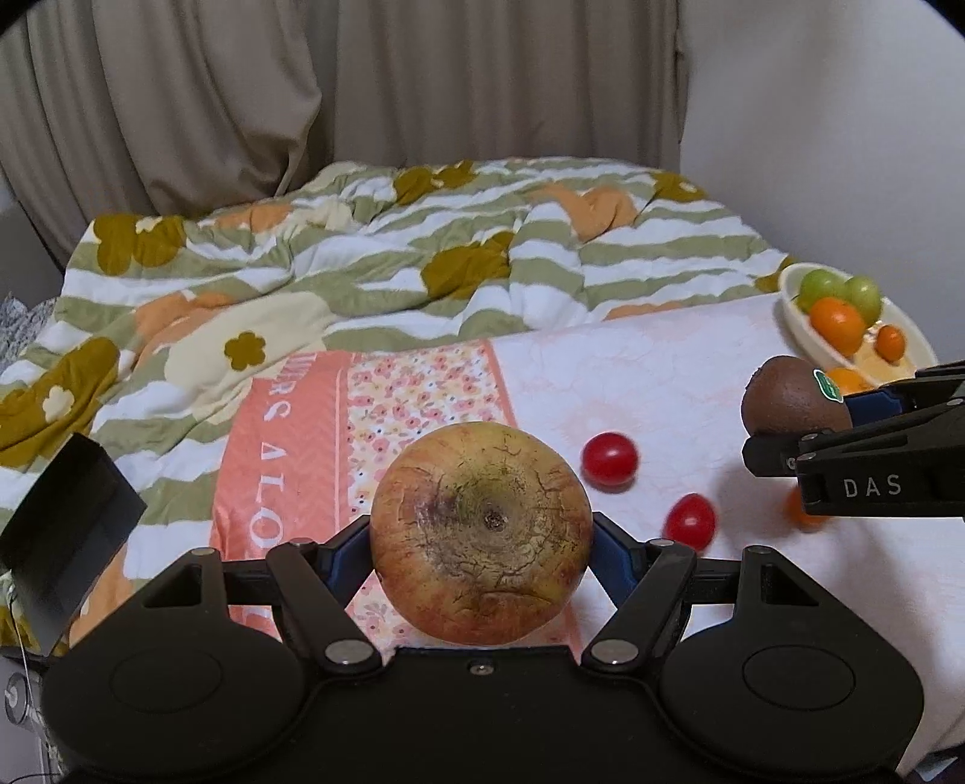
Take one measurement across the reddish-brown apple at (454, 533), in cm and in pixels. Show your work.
Actual size ≈ 6.4 cm
Opposite edges: (370, 533), (591, 533)
Size in the image = 591 − 370 = 221 px
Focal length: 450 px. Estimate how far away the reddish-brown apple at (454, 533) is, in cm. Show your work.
Depth = focal length × actual size / size in the image = 450 × 6.4 / 221 = 13.0 cm
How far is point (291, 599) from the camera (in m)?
0.077
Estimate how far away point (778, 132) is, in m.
0.779
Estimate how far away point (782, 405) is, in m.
0.168
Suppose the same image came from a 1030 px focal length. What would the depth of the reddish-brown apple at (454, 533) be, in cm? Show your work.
Depth = focal length × actual size / size in the image = 1030 × 6.4 / 221 = 29.8 cm
